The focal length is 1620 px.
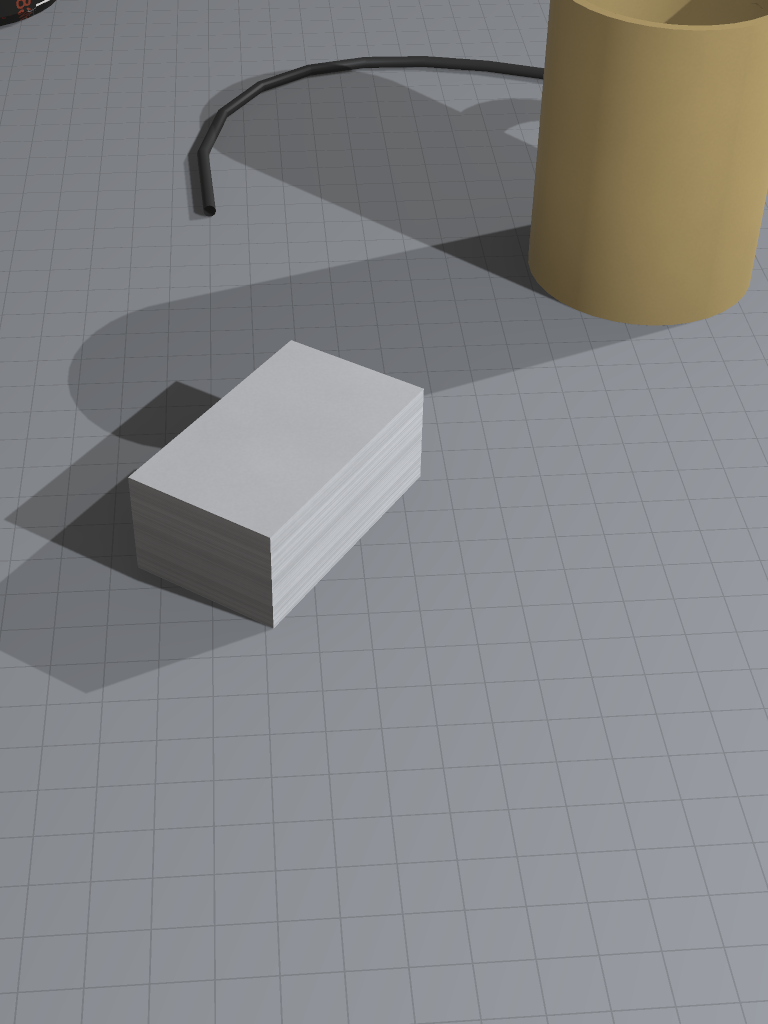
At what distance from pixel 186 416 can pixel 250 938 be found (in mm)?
167

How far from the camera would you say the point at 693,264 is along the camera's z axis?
458 mm

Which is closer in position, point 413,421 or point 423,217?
point 413,421

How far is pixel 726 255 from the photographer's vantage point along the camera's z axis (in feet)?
1.52

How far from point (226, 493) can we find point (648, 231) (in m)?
0.16

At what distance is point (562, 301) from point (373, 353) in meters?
0.06

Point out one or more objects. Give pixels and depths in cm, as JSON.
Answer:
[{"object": "block", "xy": [277, 481], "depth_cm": 36.8}]

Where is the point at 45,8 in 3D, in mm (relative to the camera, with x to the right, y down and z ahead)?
(-133, -197, 634)

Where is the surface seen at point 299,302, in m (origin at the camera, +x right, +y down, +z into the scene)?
(-0.025, -0.062, 0.476)

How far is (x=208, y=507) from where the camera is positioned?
14.20 inches

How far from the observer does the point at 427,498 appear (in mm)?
408

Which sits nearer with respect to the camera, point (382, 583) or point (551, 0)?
point (382, 583)

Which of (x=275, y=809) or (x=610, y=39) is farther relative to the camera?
(x=610, y=39)

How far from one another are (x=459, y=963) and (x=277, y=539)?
102 millimetres

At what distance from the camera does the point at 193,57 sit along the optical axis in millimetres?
604

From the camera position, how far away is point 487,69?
0.60m

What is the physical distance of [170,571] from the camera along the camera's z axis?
0.38 metres

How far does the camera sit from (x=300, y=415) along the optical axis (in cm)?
38.8
